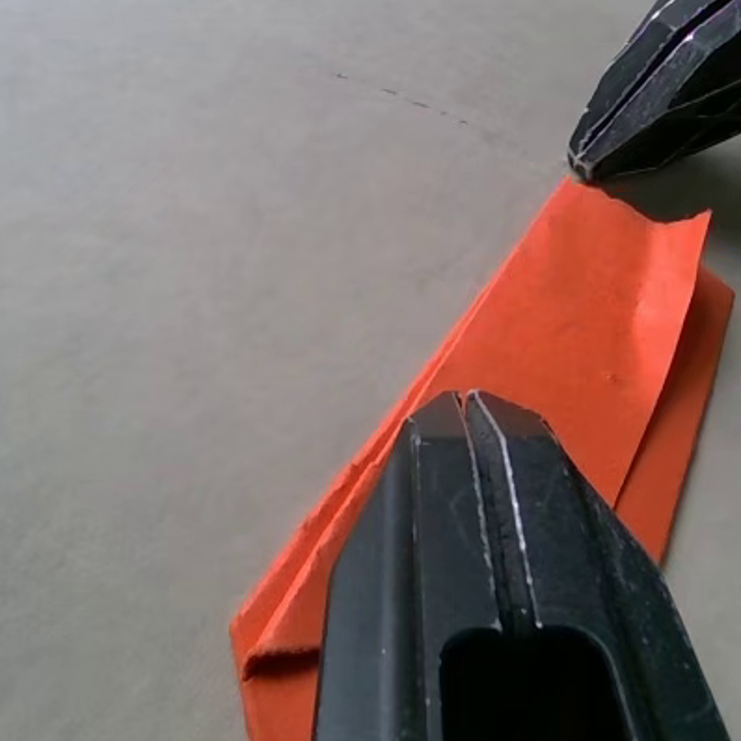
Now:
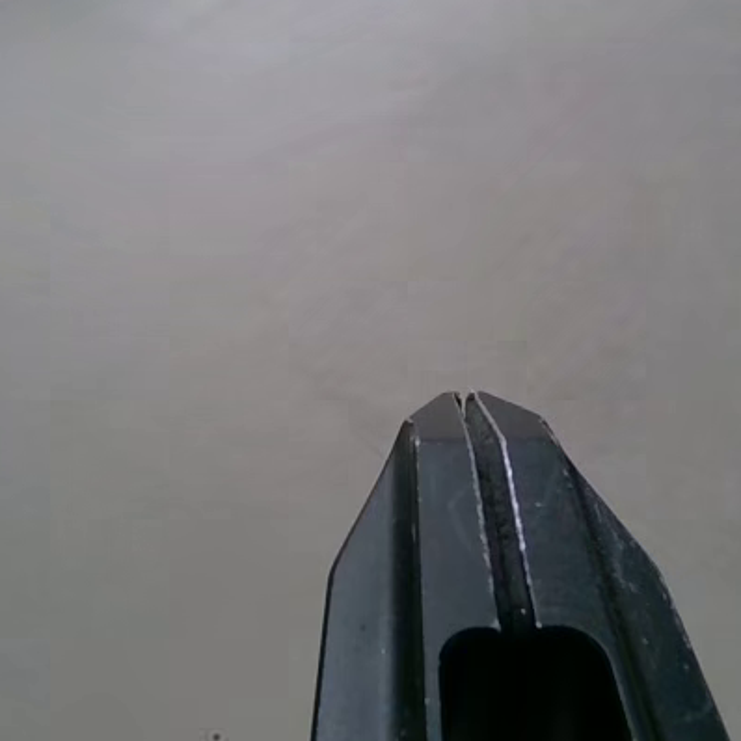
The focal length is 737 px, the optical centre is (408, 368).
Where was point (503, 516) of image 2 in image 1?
on the gripper
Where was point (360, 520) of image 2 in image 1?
on the gripper
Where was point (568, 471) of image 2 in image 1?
on the gripper
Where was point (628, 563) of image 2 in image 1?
on the gripper
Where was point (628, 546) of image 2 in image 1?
on the gripper
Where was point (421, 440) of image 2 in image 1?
on the gripper
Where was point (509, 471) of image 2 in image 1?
on the gripper
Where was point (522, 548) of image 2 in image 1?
on the gripper
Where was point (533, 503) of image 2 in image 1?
on the gripper
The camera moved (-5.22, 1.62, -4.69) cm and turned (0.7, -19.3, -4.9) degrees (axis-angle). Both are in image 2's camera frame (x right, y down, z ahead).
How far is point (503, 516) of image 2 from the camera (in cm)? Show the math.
Match in image 1: it moves with the camera, so can't triangulate
Depth by eye ≈ 6.7 cm
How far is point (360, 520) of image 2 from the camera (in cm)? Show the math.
Match in image 1: it moves with the camera, so can't triangulate
Depth by eye ≈ 7.4 cm
